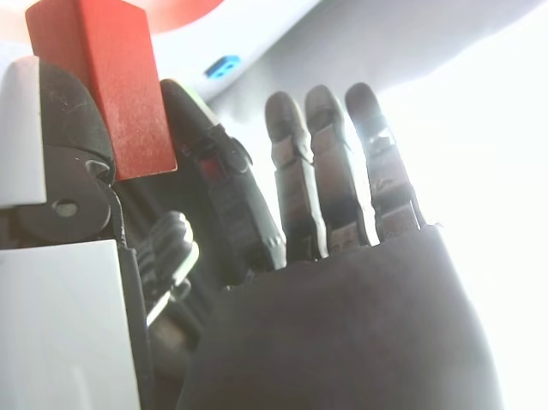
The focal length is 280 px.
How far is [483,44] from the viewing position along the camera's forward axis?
309mm

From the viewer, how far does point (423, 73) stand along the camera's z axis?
1.162ft

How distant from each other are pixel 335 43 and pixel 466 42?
159mm

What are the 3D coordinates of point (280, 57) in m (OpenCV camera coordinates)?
(0.011, -0.226, 0.444)

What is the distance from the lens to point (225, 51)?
37.1cm

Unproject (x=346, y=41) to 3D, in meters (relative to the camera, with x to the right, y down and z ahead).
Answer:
(0.097, -0.217, 0.379)

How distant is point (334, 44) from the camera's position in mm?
390

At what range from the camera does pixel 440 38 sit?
325mm

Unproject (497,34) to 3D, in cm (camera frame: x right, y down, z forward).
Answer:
(24.7, -18.9, 29.8)

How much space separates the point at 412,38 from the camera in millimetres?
339

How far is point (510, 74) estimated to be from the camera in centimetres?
30.9

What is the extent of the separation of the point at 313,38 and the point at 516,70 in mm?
252

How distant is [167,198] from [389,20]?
625 mm

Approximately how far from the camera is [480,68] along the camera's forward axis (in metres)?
0.321

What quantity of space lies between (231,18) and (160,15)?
10.9 centimetres

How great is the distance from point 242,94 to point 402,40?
27.2 centimetres

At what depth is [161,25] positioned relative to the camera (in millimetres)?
214

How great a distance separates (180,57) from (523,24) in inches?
14.73
